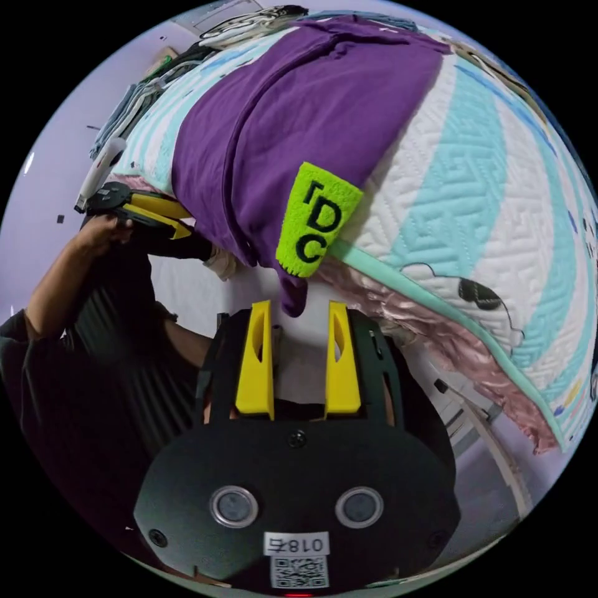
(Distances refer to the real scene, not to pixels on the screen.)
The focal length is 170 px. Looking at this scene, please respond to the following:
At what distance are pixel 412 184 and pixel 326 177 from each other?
67mm

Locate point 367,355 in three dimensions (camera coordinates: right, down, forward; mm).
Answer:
(33, 24, 78)

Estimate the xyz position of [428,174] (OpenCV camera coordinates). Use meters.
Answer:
(0.095, -0.095, 0.085)

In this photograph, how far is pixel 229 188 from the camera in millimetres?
145

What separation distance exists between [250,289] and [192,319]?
0.510 meters

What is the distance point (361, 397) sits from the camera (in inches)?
2.42

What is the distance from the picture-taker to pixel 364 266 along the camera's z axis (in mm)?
152

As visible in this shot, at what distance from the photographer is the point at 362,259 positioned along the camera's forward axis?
0.490 ft

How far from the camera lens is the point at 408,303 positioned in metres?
0.161

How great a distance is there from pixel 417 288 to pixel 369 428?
0.130 metres

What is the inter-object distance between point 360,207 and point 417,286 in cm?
8.3

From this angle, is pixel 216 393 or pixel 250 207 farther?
pixel 250 207

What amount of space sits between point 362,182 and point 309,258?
0.067 m

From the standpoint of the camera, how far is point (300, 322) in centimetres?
77.7

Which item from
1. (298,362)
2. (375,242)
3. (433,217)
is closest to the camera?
(433,217)

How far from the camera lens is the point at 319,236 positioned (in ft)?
0.382

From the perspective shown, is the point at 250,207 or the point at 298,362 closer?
the point at 250,207

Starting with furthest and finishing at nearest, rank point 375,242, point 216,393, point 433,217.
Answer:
point 375,242
point 433,217
point 216,393

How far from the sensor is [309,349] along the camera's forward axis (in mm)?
772

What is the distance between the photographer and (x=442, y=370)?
1.945ft

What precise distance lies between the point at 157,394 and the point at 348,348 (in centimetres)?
28.6

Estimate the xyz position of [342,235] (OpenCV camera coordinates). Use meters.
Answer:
(0.039, -0.062, 0.146)

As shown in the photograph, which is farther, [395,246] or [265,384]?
[395,246]
